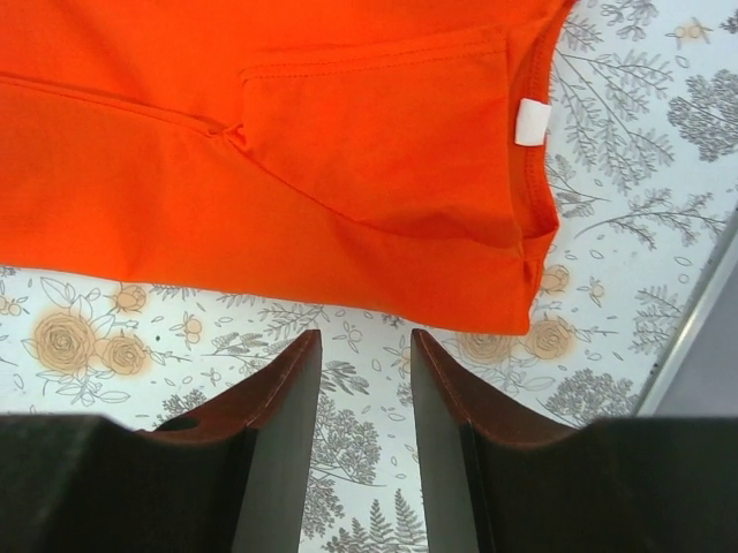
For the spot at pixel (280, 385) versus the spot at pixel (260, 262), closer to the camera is the spot at pixel (280, 385).
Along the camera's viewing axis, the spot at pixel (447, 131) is 10.2 inches out.
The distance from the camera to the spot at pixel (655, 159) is 10.9 inches.
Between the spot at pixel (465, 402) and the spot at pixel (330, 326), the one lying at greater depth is the spot at pixel (330, 326).
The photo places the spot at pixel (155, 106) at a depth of 10.5 inches.
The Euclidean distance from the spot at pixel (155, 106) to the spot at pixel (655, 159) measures 12.0 inches.
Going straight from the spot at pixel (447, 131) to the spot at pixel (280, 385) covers 8.1 inches.
